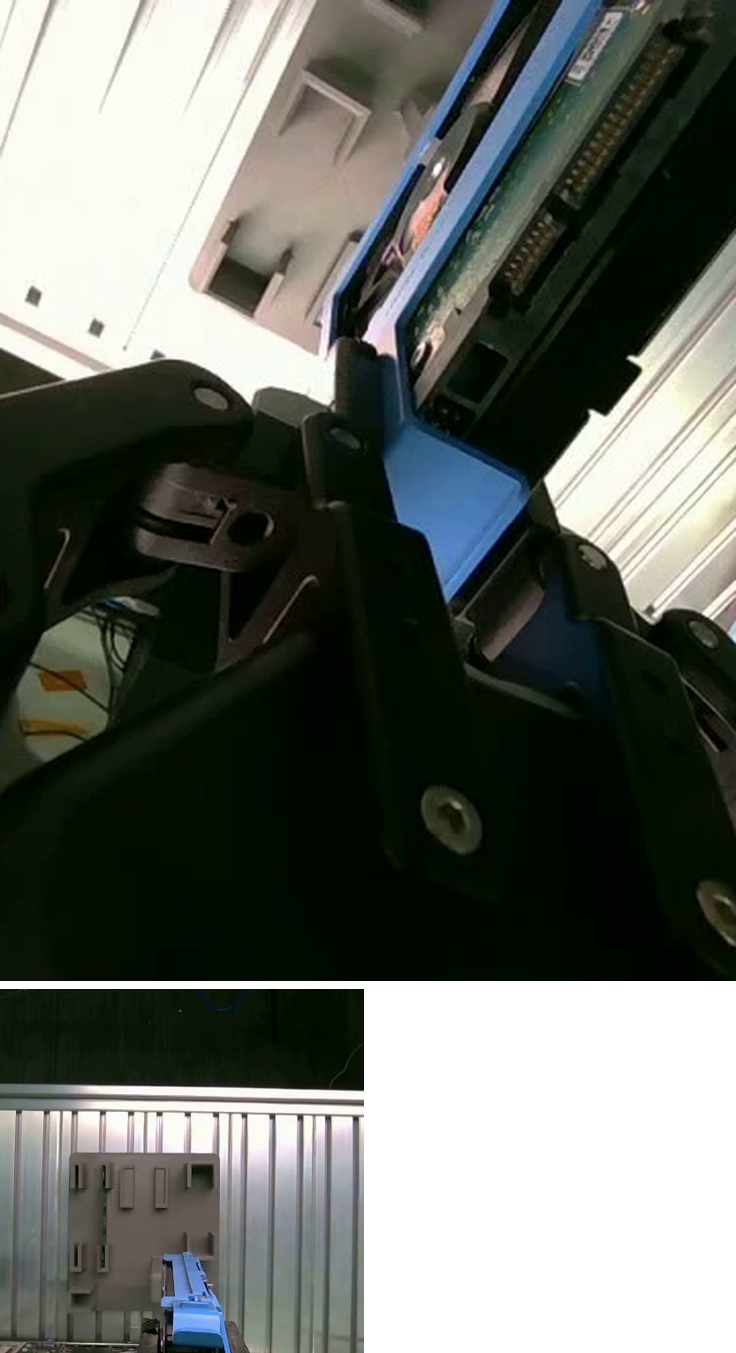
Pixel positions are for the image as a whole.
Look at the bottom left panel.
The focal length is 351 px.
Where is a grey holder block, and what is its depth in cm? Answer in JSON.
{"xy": [140, 1228], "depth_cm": 47.4}
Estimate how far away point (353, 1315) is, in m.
0.49
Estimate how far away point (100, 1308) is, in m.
0.48
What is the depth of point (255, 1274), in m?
0.49
